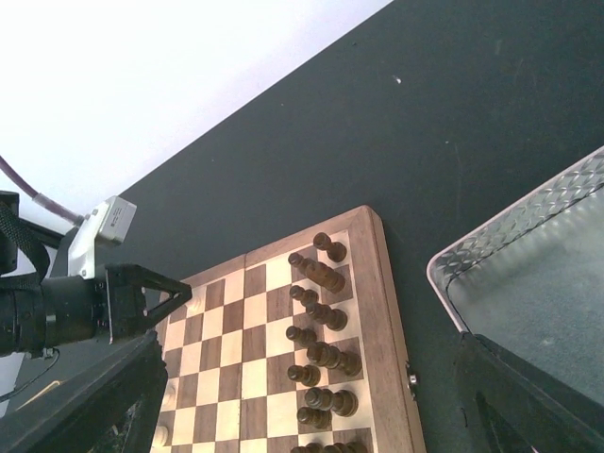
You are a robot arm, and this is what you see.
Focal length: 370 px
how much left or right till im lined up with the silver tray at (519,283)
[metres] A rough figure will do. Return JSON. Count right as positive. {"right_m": 0.14}
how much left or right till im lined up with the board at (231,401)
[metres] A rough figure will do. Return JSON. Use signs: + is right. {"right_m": -0.06}
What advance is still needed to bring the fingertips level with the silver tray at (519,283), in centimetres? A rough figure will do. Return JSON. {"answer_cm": 14}
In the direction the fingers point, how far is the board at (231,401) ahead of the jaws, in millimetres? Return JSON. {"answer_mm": 149}
